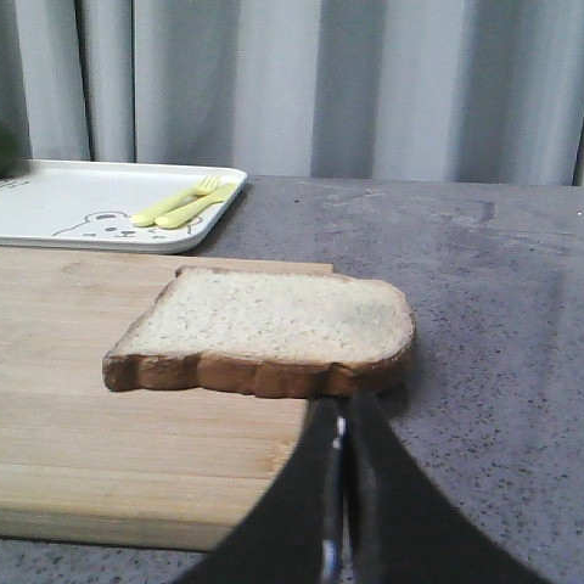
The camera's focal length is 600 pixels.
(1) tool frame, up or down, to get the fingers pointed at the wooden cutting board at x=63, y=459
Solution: In the gripper frame, the vertical direction toward the wooden cutting board at x=63, y=459 is down.
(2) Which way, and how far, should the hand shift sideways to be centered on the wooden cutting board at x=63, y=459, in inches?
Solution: Measured left/right from the fingertips, the wooden cutting board at x=63, y=459 sits 4.2 in left.
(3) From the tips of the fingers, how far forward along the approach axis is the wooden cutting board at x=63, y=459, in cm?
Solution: Along the gripper's pointing direction, the wooden cutting board at x=63, y=459 lies ahead of the fingertips by 8.9 cm.
